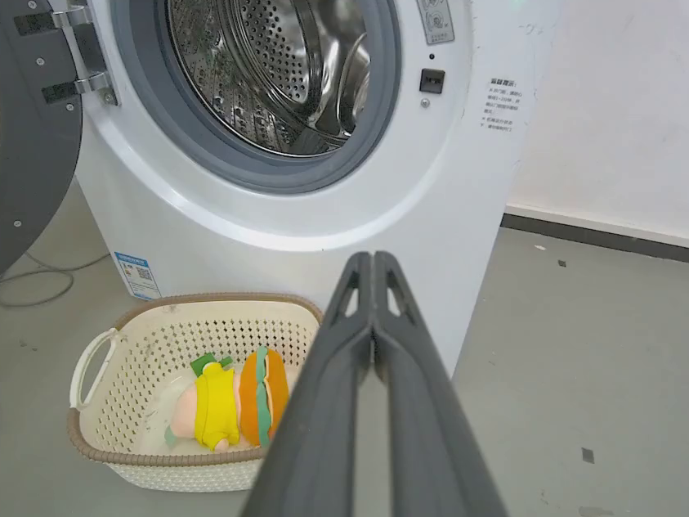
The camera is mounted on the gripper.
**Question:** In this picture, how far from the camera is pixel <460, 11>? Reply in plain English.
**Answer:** Looks like 33.3 cm.

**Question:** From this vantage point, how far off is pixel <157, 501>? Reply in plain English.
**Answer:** Estimated at 54.1 cm.

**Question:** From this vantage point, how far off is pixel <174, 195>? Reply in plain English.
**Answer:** Close to 58.7 cm.

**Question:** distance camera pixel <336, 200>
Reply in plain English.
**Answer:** That's 50.6 cm.

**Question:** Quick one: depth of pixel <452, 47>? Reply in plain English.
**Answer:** Around 35.5 cm.

